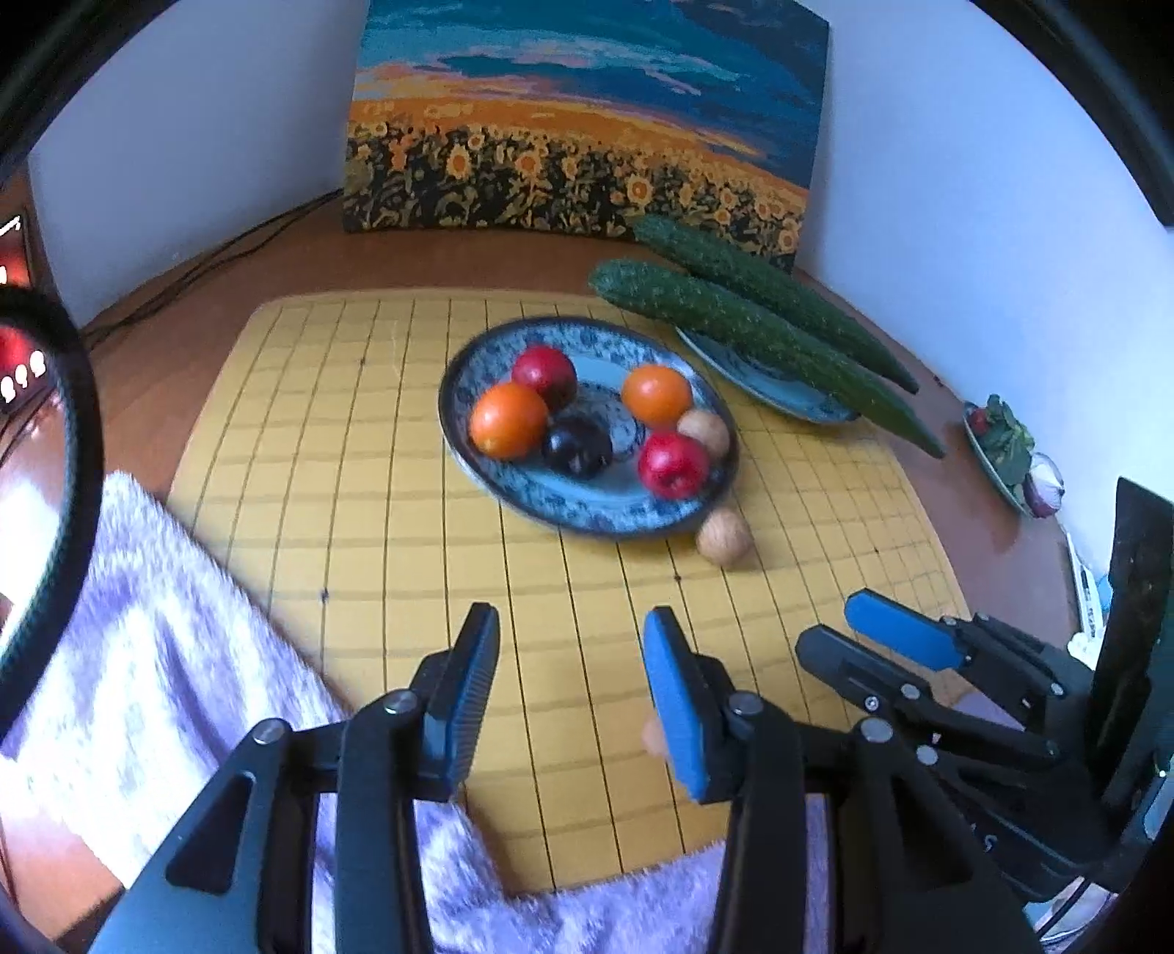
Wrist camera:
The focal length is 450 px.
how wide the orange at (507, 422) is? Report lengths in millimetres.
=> 30 millimetres
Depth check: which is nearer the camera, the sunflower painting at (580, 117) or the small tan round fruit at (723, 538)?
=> the small tan round fruit
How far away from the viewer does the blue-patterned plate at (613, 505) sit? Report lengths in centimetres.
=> 19.3 centimetres
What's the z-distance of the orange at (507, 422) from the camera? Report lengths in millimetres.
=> 175 millimetres
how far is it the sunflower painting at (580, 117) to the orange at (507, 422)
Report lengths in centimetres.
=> 34.3 centimetres
